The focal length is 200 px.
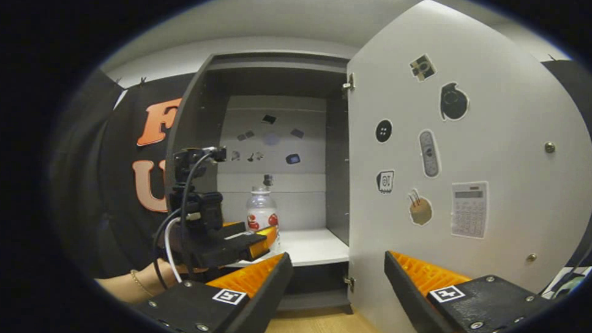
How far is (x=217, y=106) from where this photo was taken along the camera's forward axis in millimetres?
225

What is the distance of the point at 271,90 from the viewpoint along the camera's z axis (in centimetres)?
25.0

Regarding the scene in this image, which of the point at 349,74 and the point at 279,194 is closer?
the point at 349,74

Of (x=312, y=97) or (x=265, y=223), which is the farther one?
(x=312, y=97)

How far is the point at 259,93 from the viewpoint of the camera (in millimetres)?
265

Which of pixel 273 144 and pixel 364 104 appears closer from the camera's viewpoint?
pixel 364 104

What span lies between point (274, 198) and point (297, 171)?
0.172 feet

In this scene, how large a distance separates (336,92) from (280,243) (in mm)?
217

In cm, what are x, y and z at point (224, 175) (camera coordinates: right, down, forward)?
(-9.8, 1.1, 26.3)

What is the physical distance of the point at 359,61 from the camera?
0.479 feet

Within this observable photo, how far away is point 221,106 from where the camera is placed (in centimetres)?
24.1

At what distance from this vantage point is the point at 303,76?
202mm

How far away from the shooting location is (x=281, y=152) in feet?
0.896

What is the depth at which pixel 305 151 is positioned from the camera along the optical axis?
0.276 meters

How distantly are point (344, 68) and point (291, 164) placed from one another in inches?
6.05

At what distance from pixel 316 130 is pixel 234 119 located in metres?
0.116

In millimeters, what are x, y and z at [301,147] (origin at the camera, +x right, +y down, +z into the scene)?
(7, -30, 276)

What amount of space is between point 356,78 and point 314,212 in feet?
0.653

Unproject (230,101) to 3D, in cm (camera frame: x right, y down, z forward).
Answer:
(-9.6, -10.8, 26.6)

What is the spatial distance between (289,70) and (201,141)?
0.120 metres

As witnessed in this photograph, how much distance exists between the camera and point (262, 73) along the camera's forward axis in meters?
0.192
